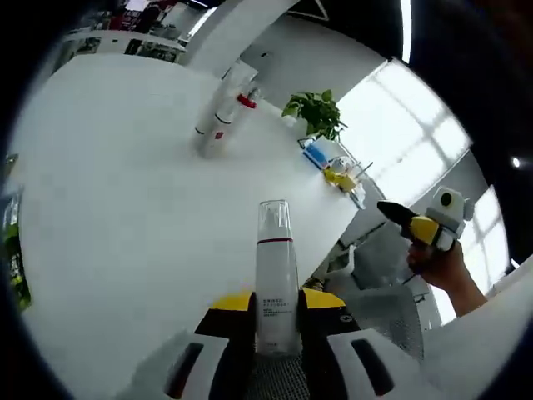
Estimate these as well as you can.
**Question:** Compared with 2 inches, is the white bottle wider?
**Answer:** no

**Question:** The white bottle won't move. To reach it, does the blue box @ <317, 153> go up or down in the image?
**Answer:** down

**Question:** in the photo, does the white bottle have to go down or up to get to the potted plant?
**Answer:** up

**Question:** which direction in depth does the potted plant travel to get to the white bottle: farther from the camera or closer to it?
**Answer:** closer

**Question:** To reach where the white bottle sits, must the blue box @ <317, 153> move closer to the camera or farther from the camera?
**Answer:** closer

